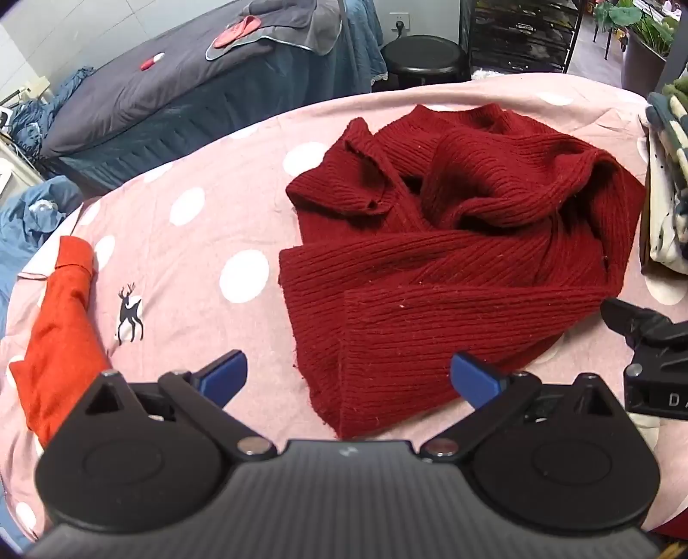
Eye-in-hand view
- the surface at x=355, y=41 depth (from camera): 79 cm.
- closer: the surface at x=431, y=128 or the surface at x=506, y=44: The surface at x=431, y=128.
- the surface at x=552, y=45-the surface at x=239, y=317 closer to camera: The surface at x=239, y=317.
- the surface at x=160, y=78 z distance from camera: 72 cm.
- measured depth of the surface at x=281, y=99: 85 cm.
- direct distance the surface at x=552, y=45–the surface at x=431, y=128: 89 cm.
